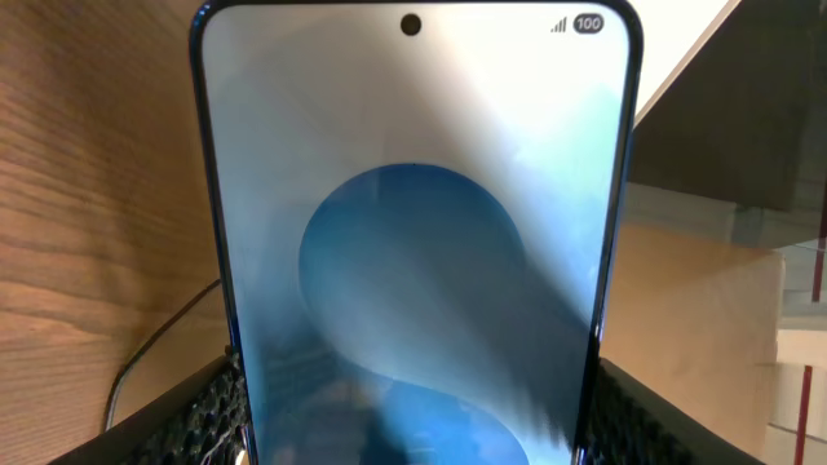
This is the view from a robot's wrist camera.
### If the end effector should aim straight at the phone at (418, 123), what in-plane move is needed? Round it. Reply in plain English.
The lateral and vertical move bringing the gripper in line with the phone at (418, 123) is 0 inches right and 2 inches up.

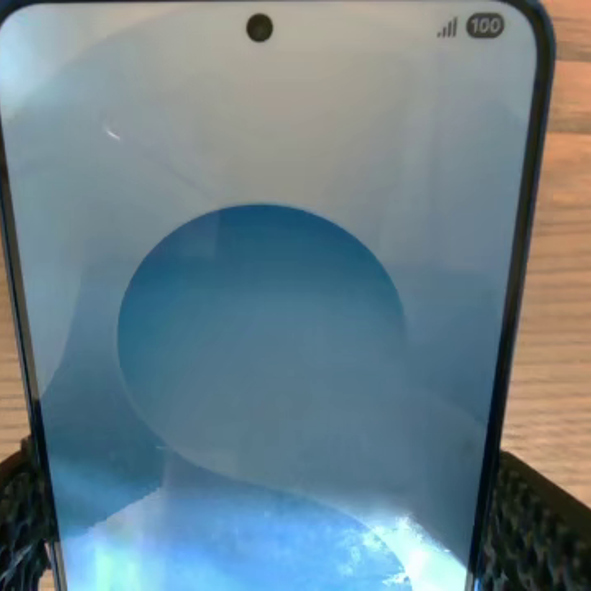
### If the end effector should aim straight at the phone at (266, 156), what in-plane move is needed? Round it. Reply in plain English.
The lateral and vertical move bringing the gripper in line with the phone at (266, 156) is 0 inches right and 2 inches up.

